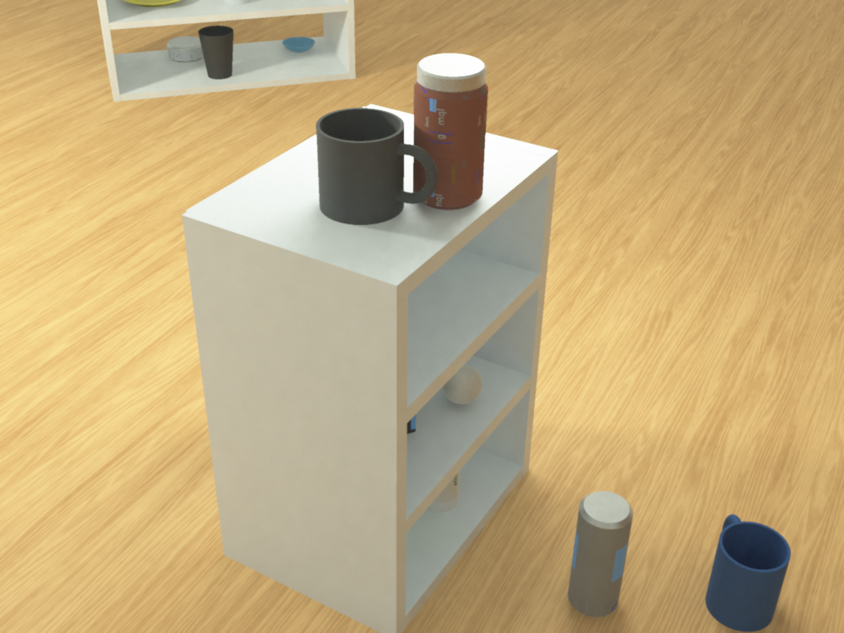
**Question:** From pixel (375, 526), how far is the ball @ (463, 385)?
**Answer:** Close to 196 millimeters.

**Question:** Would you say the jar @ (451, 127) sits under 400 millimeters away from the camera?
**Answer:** Nope

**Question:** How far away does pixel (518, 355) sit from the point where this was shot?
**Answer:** It's about 1190 millimeters away.

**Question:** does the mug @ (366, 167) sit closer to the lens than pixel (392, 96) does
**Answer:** Yep

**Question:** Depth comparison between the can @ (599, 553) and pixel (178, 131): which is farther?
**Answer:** That's pixel (178, 131).

